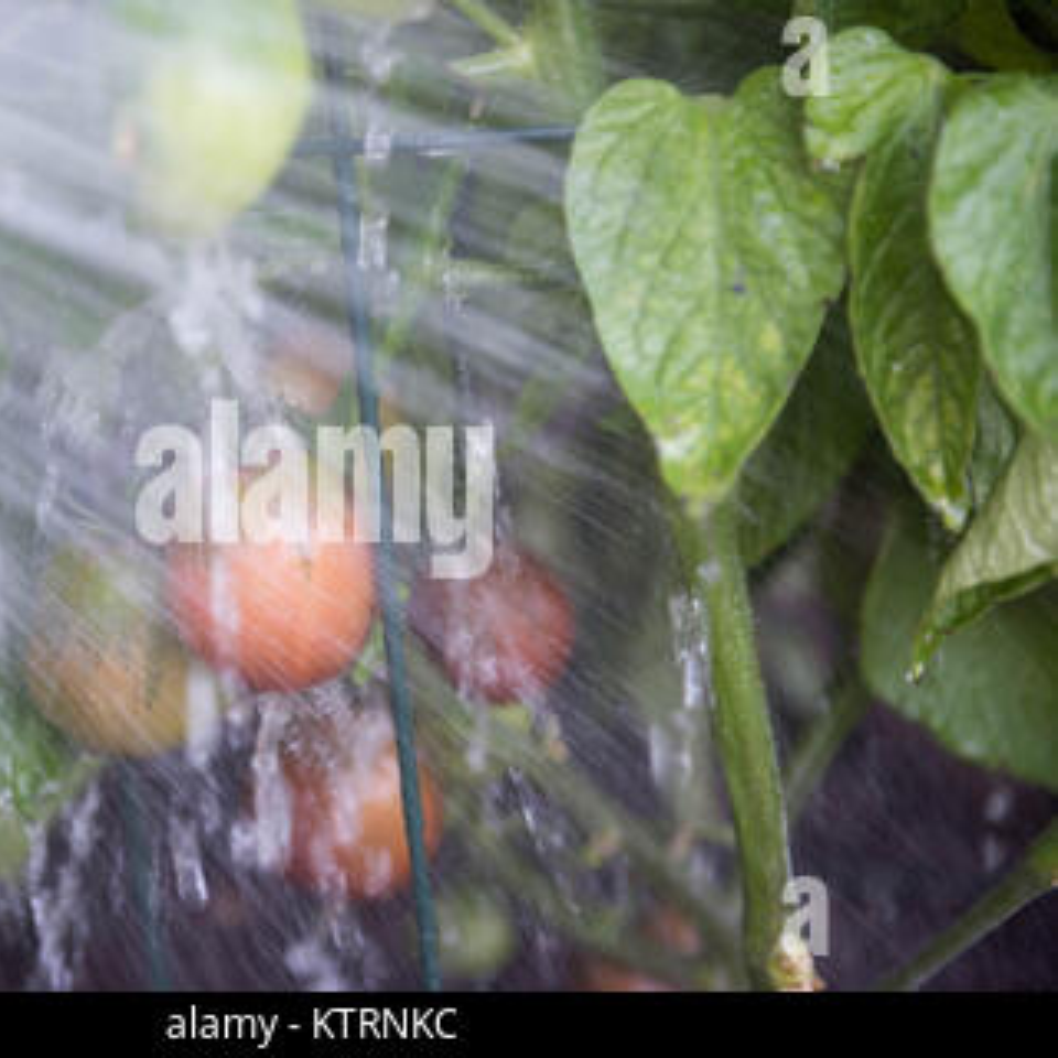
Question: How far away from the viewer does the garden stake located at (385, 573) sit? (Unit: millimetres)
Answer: Its depth is about 706 mm.

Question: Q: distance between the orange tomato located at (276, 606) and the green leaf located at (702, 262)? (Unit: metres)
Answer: I'd say 0.179 m.

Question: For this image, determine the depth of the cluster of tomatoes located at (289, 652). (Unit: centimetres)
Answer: Approximately 73.3 cm.

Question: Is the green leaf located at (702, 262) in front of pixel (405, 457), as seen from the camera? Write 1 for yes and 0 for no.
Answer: 1

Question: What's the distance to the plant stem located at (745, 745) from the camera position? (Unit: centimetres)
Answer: I'd estimate 69.4 cm.

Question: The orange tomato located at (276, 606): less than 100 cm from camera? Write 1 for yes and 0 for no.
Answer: 1

